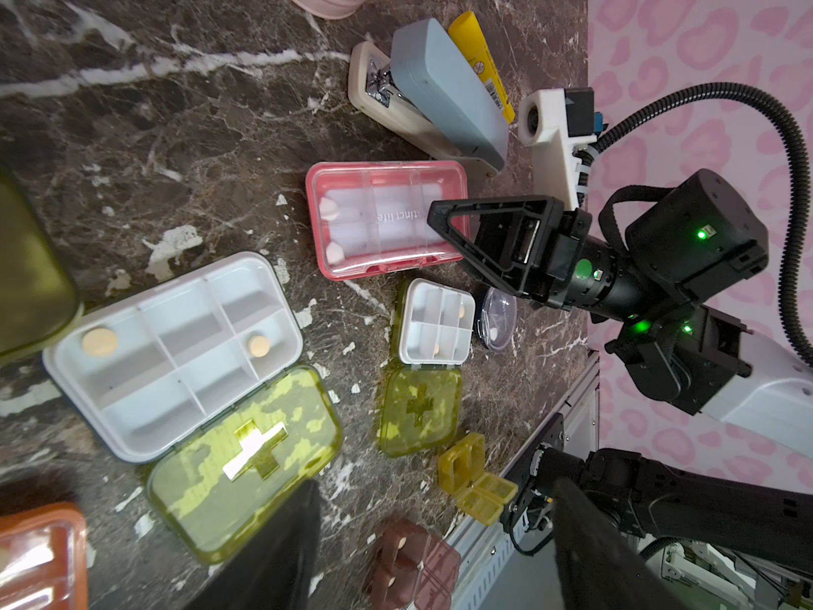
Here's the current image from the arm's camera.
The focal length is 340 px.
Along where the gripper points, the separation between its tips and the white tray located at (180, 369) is 6.7 cm.
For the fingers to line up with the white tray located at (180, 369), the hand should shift 11.8 cm left.
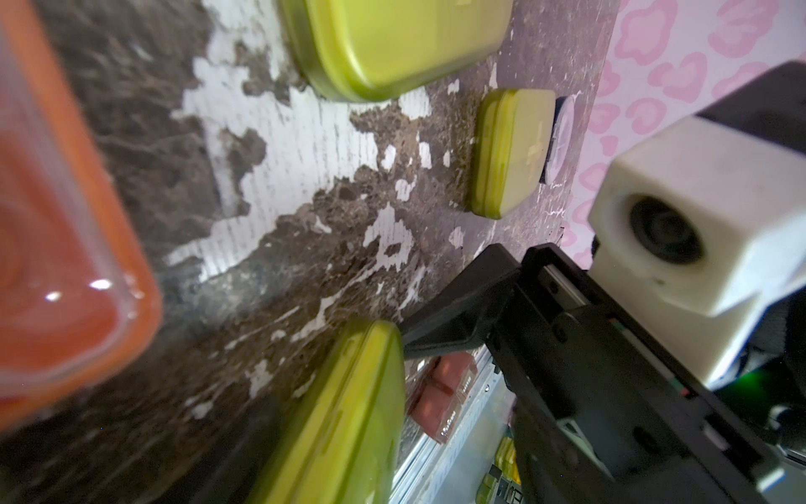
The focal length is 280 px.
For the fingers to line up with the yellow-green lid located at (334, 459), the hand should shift 1.4 cm left.
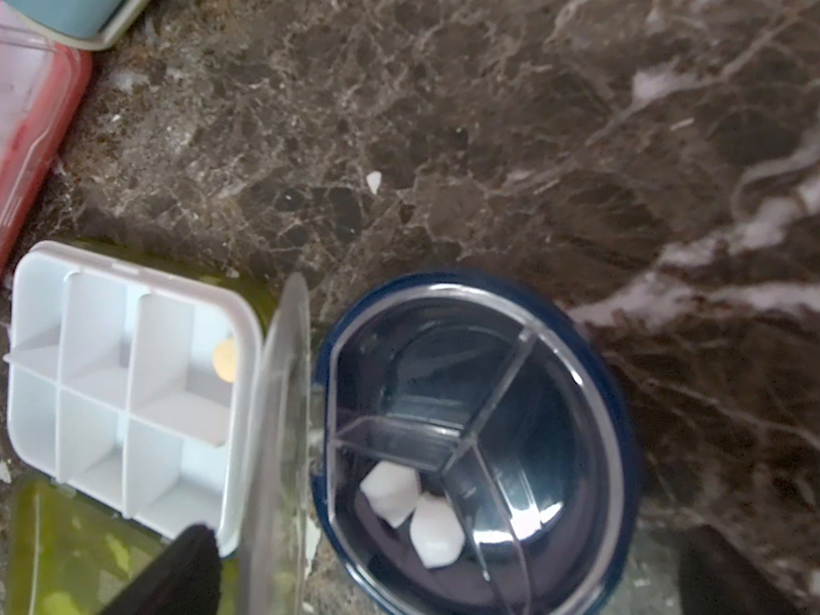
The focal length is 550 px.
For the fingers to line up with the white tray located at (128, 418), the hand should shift 8.3 cm left.
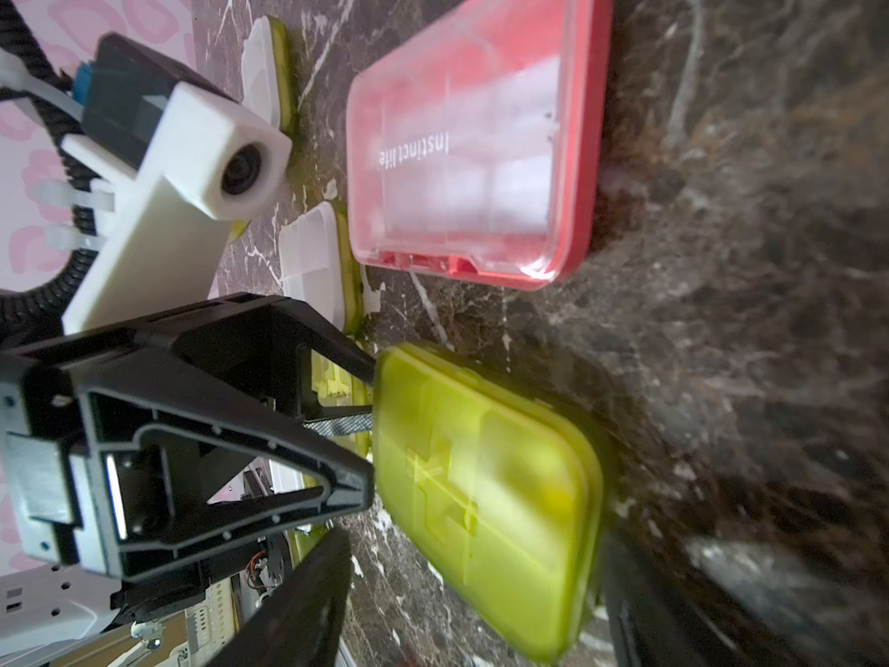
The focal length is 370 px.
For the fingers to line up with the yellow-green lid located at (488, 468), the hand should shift 0.4 cm right.
